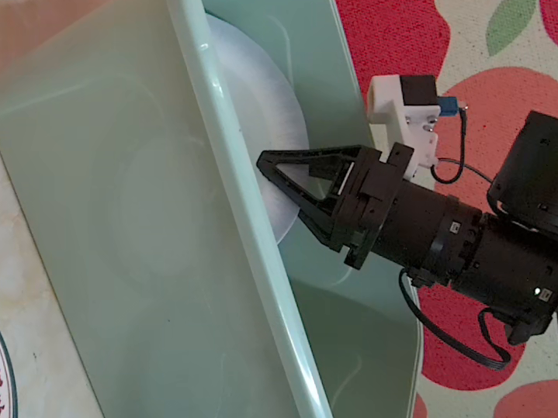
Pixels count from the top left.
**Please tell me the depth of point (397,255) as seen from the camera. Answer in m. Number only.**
0.39

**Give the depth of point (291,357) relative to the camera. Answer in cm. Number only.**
28

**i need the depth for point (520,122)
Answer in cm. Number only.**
65

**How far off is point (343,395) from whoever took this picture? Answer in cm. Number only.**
48

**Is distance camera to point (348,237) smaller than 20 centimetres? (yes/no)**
No.

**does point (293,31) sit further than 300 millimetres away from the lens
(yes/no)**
Yes.

